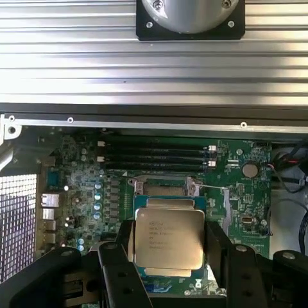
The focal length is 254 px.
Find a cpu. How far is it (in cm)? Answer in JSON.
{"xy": [169, 238], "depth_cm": 13.8}
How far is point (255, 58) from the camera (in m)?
0.372
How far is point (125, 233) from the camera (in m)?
0.124
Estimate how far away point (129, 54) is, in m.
0.385
